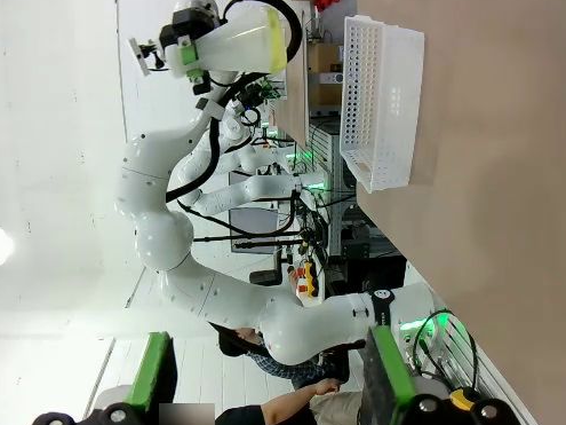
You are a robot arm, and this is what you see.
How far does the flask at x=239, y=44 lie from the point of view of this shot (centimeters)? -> Around 55.7cm.
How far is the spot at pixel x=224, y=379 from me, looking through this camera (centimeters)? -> Around 310.1cm.
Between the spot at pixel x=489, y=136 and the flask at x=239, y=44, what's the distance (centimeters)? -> Around 35.8cm.
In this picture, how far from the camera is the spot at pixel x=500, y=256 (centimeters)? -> Around 45.1cm.
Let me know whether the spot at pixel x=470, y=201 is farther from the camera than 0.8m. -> No.
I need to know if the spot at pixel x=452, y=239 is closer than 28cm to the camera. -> No.
